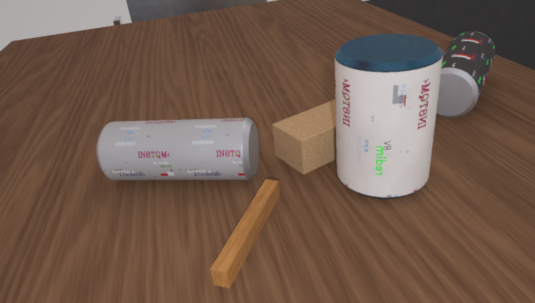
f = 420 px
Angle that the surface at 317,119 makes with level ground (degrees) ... 0
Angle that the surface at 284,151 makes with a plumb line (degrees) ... 0
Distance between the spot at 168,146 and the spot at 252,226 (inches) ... 4.1
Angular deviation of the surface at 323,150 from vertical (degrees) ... 0
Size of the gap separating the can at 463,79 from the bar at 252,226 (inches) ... 7.5
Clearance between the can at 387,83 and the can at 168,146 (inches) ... 2.7
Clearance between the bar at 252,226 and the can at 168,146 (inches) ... 0.6
